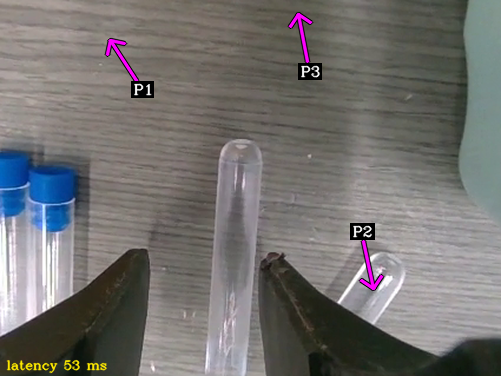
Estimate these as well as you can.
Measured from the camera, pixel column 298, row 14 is 14.3 cm away.
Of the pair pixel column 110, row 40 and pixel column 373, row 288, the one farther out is pixel column 373, row 288.
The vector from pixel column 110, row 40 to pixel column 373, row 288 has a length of 10.9 cm.
